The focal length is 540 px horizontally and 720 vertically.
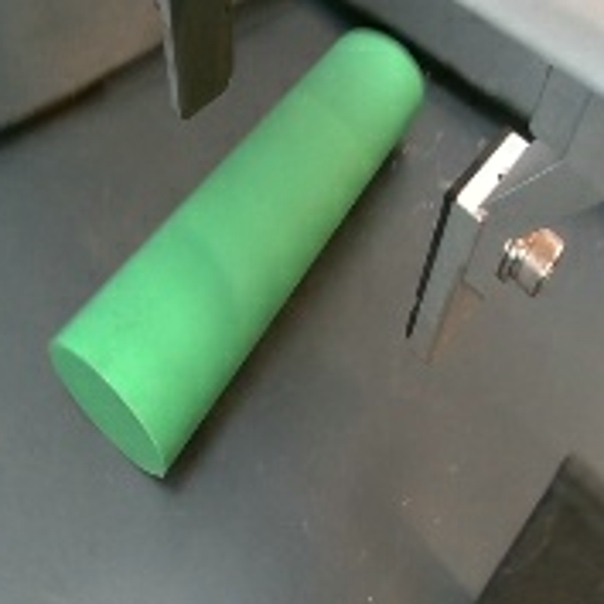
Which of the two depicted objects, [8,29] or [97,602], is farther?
[8,29]

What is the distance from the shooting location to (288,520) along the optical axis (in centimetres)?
14.0

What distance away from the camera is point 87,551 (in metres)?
0.132

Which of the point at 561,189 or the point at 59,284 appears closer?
the point at 561,189

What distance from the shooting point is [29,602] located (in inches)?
4.91

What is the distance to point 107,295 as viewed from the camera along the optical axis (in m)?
0.140

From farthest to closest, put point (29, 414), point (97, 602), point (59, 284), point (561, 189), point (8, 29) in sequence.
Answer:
point (8, 29), point (59, 284), point (29, 414), point (97, 602), point (561, 189)

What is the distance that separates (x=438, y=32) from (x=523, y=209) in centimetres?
16.6

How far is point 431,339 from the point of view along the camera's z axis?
0.129 m

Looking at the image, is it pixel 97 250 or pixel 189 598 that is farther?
pixel 97 250

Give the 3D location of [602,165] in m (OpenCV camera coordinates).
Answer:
(0.050, -0.017, 0.092)

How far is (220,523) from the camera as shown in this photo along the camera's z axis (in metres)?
0.138

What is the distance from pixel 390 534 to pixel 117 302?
8.4 cm

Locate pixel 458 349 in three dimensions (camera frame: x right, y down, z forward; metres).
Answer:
(0.050, 0.011, 0.173)

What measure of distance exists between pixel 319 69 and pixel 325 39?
0.072 m

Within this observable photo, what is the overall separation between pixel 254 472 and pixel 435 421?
0.178 ft

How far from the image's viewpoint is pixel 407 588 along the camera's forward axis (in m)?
0.134

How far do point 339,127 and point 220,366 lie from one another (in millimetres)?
79

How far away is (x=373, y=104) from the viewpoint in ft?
0.636

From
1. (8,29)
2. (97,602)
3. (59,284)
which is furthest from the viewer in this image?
(8,29)

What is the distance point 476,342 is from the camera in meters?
0.175

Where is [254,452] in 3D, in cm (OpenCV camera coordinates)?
(-1.4, 3.2, 15.0)

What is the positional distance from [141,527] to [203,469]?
0.020 m
